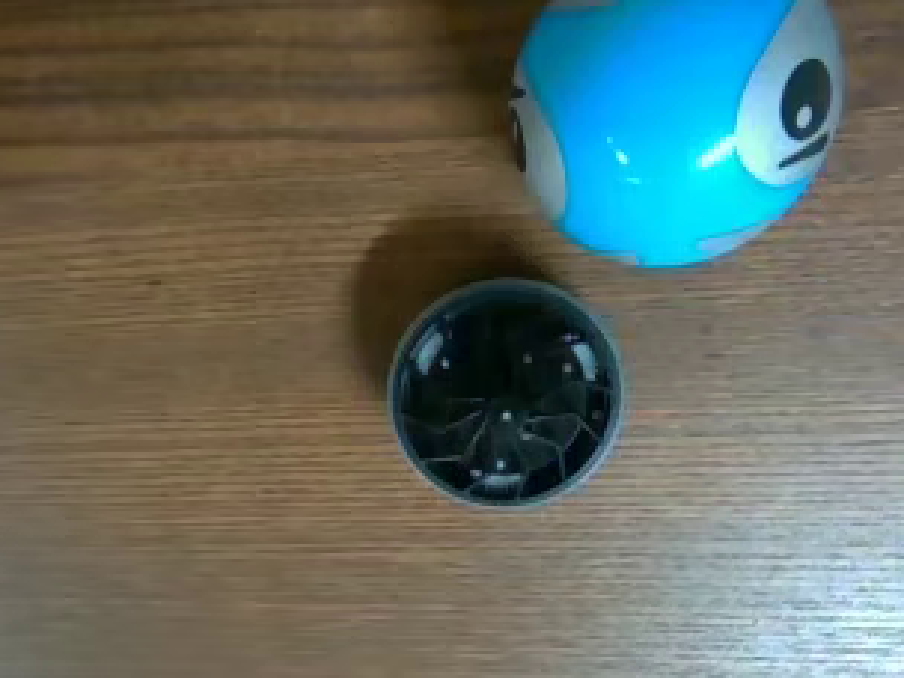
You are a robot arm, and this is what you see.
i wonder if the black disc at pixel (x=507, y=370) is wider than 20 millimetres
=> yes
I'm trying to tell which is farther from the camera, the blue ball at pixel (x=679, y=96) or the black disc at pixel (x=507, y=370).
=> the black disc
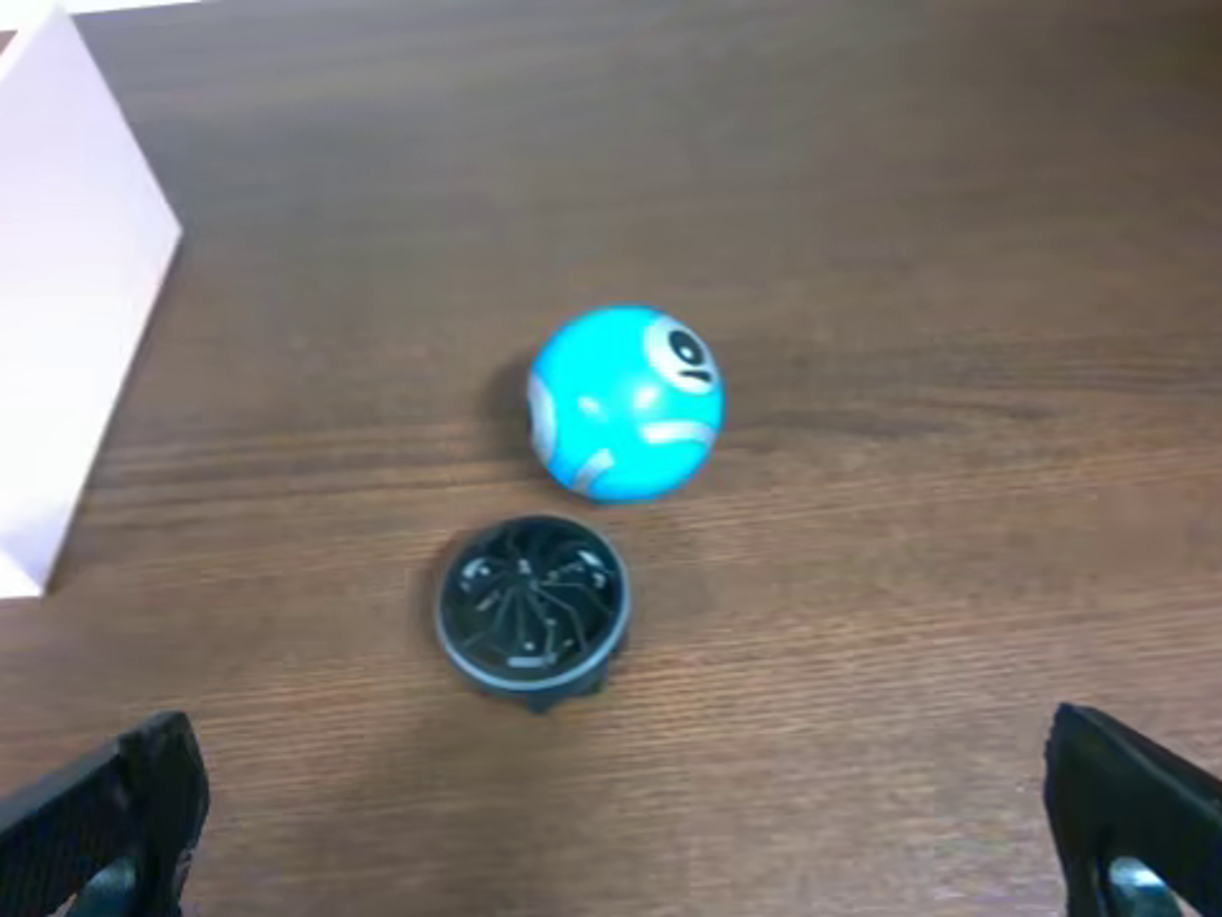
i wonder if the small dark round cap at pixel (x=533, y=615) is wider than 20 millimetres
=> yes
